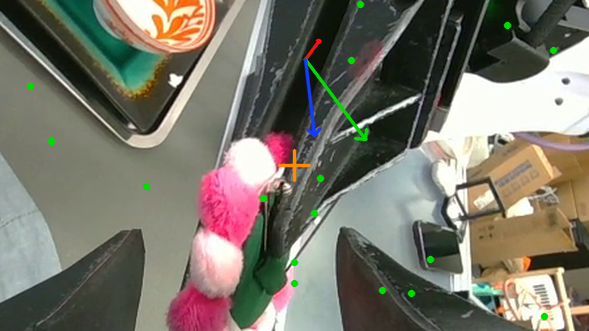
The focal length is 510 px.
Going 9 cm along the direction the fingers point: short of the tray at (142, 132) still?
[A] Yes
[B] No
A
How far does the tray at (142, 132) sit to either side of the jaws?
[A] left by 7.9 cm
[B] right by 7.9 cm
A
